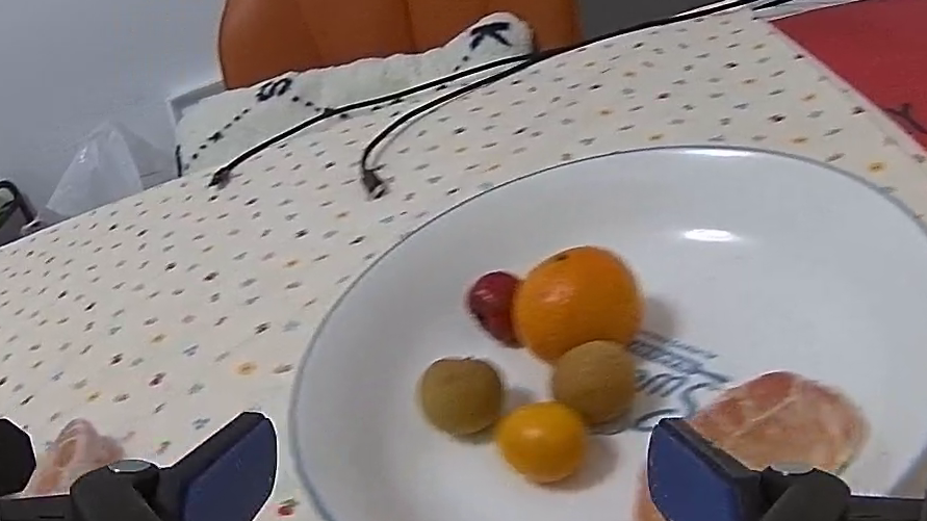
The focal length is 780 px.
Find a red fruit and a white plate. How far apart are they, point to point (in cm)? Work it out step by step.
Red fruit: pixel (490, 298), depth ≈ 27.4 cm
White plate: pixel (768, 261), depth ≈ 26.2 cm
Difference in the image plane ≈ 10.0 cm
Depth difference = 27.4 - 26.2 = 1.2 cm
Straight-line distance = sqrt(difference in the image plane^2 + depth difference^2) = sqrt(10.0^2 + 1.2^2) = 10.1 cm
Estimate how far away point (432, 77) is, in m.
0.84
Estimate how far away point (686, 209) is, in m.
0.29
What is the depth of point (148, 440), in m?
0.30
